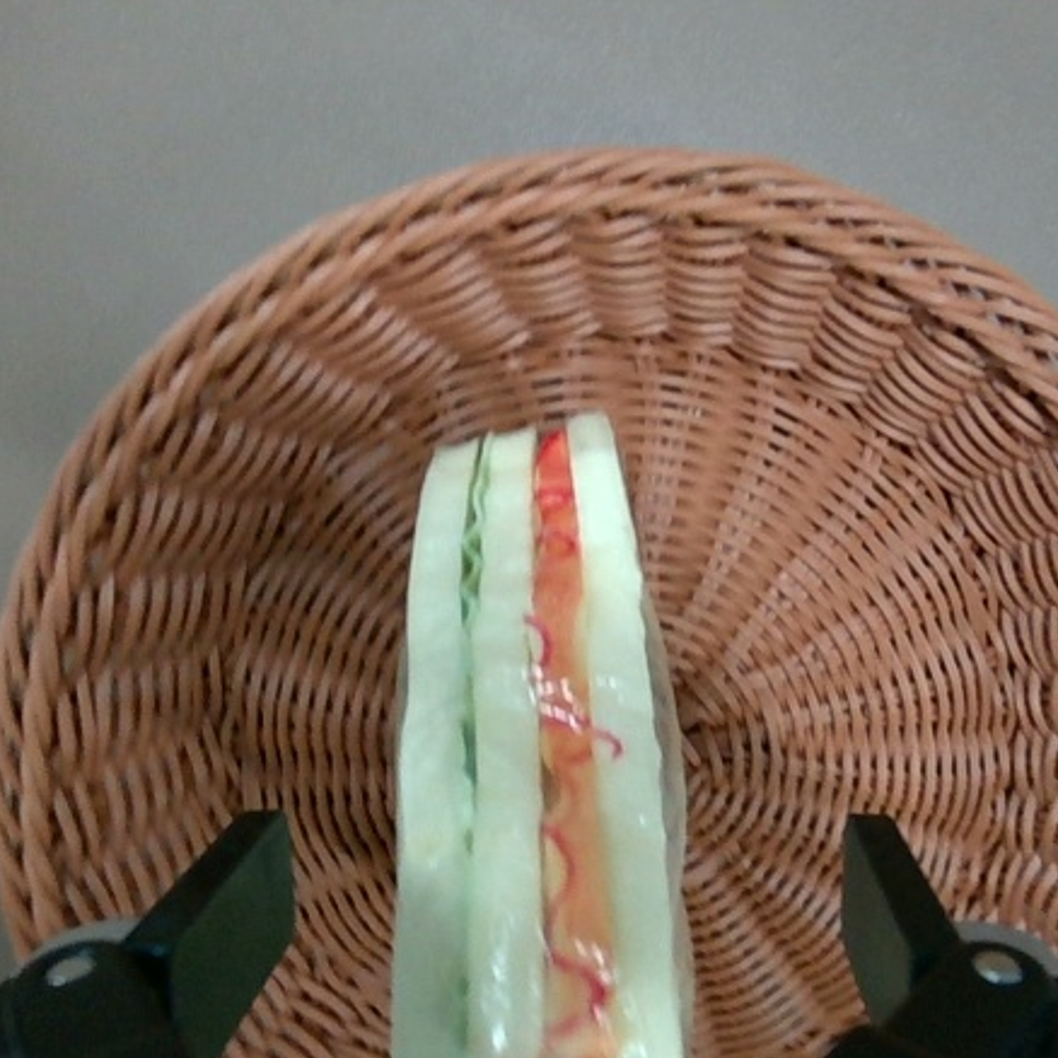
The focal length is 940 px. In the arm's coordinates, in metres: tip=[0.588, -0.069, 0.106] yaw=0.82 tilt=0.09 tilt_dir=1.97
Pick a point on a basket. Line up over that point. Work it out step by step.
Basket: at (952, 590)
Where the gripper would land: (575, 820)
Gap right in the image ≈ 0.101 m
Gap up in the image ≈ 0.027 m
Image right, in the arm's axes = (cos(yaw), sin(yaw)) = (cos(0.82), sin(0.82)) = (0.682, 0.731)
Image up, in the arm's axes = (-sin(yaw), cos(yaw)) = (-0.731, 0.682)
Move = gap right × image right + gap up × image up = 0.101 × (0.682, 0.731) + 0.027 × (-0.731, 0.682) = (0.049, 0.092) m
New position = tip + move = (0.588, -0.069) + (0.049, 0.092) = (0.637, 0.023) m
Length of the move = √(0.049² + 0.092²) = 0.104 m
Lined up to begin with (within 0.02 m)? 0.104 ≥ 0.02, so no
